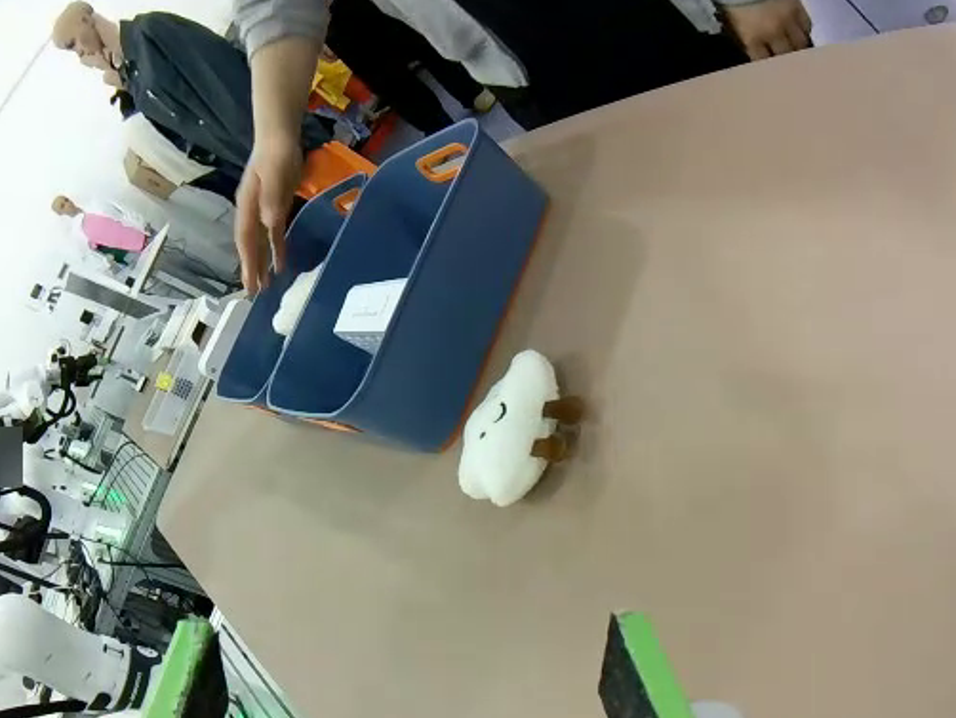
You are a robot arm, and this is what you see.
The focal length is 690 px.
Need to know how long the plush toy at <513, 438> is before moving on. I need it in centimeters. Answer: 9.2 centimeters.
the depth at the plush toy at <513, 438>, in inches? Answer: 16.4 inches.
